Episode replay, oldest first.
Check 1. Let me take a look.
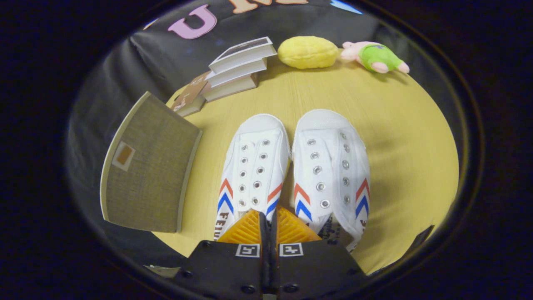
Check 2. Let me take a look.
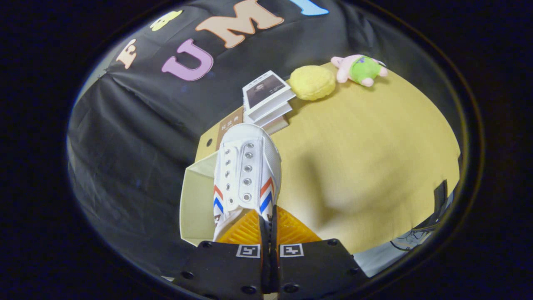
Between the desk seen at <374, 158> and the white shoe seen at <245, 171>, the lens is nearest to the white shoe.
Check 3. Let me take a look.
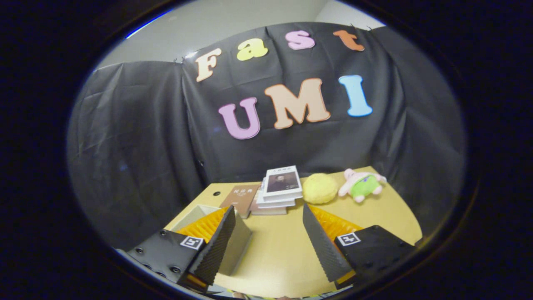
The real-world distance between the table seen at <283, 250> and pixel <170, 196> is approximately 1050 millimetres.
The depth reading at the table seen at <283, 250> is 310 millimetres.
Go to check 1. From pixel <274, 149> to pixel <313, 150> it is 45 millimetres.
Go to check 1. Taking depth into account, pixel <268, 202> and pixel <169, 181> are 199 millimetres apart.
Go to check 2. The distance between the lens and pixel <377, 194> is 189 millimetres.
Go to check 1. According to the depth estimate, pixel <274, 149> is 155 millimetres from the camera.
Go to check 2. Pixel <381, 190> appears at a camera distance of 188 millimetres.
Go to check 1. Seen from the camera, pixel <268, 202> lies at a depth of 129 millimetres.
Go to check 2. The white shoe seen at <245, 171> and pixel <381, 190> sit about 250 millimetres from each other.
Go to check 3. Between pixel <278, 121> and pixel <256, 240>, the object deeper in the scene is pixel <278, 121>.
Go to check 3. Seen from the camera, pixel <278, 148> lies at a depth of 877 millimetres.
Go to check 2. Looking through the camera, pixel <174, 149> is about 873 millimetres away.
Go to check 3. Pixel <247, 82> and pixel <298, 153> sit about 637 millimetres from each other.
